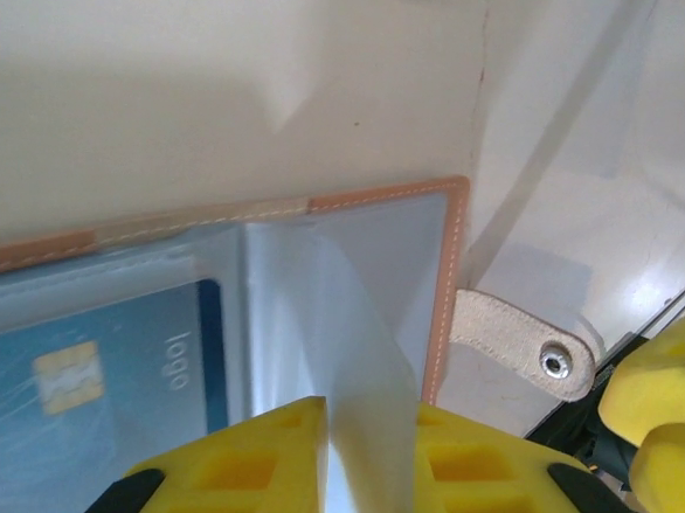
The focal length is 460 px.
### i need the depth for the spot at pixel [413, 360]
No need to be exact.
14 cm

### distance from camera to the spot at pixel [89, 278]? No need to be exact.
7 cm

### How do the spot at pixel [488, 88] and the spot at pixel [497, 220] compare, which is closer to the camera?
The spot at pixel [488, 88]

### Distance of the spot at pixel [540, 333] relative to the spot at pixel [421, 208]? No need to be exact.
5 cm

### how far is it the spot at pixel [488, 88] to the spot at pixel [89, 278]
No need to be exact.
12 cm

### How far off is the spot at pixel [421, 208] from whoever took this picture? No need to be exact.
12 cm

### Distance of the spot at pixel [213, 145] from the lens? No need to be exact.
9 cm

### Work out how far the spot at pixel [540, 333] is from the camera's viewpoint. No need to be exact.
13 cm

